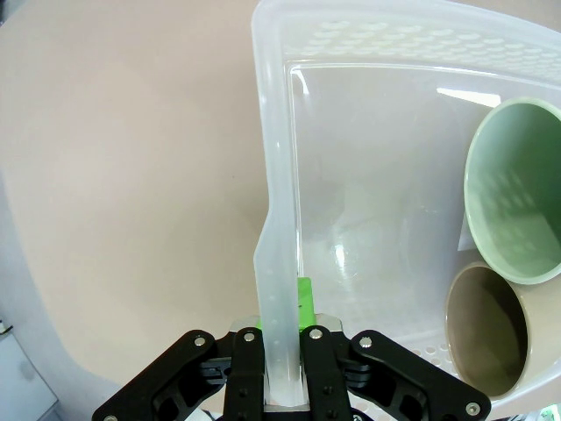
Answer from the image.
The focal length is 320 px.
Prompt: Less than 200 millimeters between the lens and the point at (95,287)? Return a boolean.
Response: False

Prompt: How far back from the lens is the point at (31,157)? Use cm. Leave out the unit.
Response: 31.7

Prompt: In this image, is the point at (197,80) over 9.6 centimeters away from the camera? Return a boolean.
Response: True

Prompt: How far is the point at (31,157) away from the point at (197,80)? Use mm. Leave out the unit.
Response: 269

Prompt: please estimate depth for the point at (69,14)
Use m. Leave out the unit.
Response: 0.242

